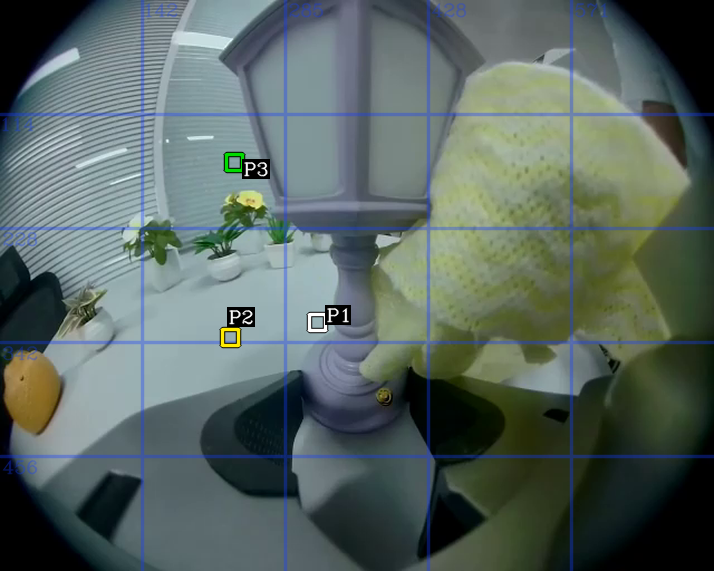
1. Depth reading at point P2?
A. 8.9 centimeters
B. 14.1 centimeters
B
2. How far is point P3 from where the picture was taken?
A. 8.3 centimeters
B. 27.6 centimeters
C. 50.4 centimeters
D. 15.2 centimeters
C
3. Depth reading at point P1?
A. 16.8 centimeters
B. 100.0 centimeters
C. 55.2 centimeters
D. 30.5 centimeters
A
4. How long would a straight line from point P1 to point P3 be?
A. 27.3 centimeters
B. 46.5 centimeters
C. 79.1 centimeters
C
